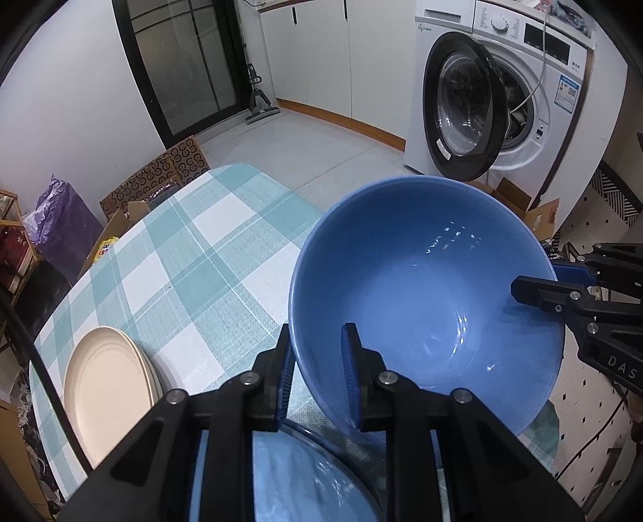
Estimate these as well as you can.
how far away is point [419, 206] from the camera in this shot
(A) 16.1 cm (B) 26.5 cm (C) 9.8 cm (D) 6.0 cm
Answer: A
depth from camera for point [331, 342]
(A) 14.2 cm (B) 6.4 cm (C) 2.9 cm
Answer: A
Can you see whether the checked table located at [193, 261] or the large blue bowl located at [422, 305] is farther from the camera?
(A) the large blue bowl (B) the checked table
Answer: B
Pick the farther one: point [443, 288] or point [291, 143].
(A) point [291, 143] (B) point [443, 288]
Answer: A
